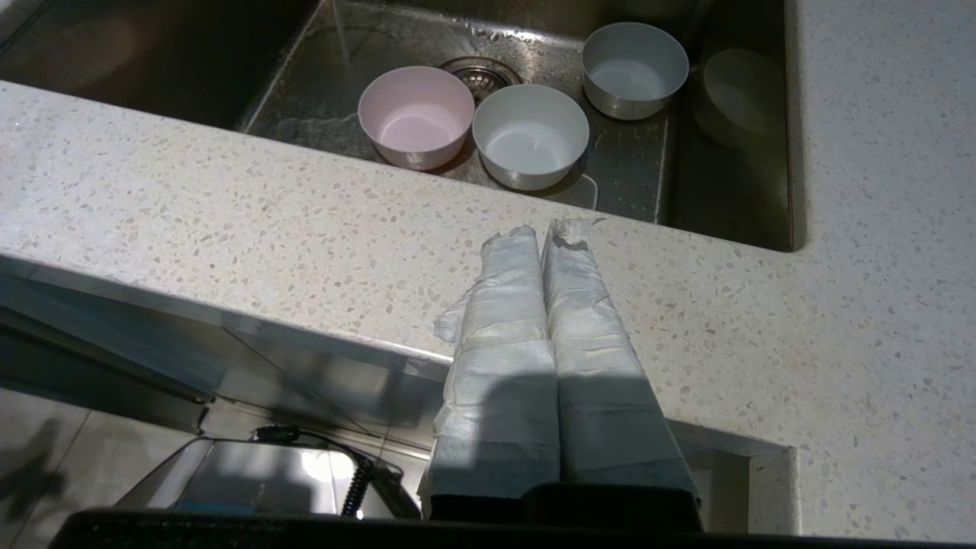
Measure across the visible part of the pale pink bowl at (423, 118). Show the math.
Real size ≈ 12.3 cm
Edges: (359, 102), (467, 130)
Size in the image = √((467 − 359)² + (130 − 102)²) = 112 px
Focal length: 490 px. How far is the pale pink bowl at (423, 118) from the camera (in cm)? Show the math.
Distance from the camera = focal length × real size / size in the image = 490 × 12.3 / 112 = 53.8 cm
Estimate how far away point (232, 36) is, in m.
0.519
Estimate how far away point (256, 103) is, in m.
0.574
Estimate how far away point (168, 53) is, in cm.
44.8
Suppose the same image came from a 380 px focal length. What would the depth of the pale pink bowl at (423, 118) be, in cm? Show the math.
Distance from the camera = focal length × real size / size in the image = 380 × 12.3 / 112 = 41.7 cm
